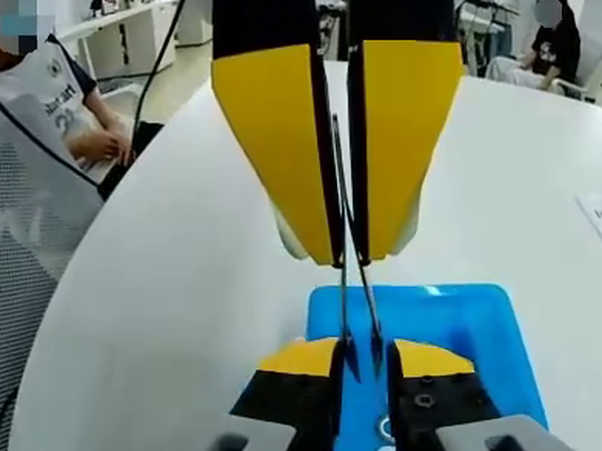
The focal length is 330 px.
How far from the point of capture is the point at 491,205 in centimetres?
30.4

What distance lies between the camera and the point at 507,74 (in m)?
1.559

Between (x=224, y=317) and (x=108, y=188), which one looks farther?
(x=108, y=188)

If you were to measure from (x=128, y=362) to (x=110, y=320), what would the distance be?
0.042 meters

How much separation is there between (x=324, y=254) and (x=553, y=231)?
0.326 metres

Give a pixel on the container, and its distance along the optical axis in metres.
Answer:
(491,356), 0.168 metres

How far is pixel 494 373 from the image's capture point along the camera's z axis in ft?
0.528

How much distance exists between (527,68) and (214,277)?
2285mm

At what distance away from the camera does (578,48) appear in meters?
1.222

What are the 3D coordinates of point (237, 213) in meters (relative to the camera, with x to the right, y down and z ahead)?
(-0.061, -0.011, 0.309)

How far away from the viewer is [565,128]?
0.450 metres

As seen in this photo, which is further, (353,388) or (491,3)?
(491,3)

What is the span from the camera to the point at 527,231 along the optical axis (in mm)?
274

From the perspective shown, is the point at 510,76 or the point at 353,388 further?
the point at 510,76

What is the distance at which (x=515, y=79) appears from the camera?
1508mm

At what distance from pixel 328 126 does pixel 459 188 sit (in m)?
0.310

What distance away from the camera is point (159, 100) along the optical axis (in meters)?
2.354

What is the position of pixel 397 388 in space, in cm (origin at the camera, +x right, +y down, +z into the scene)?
(2.3, 4.4, 7.6)
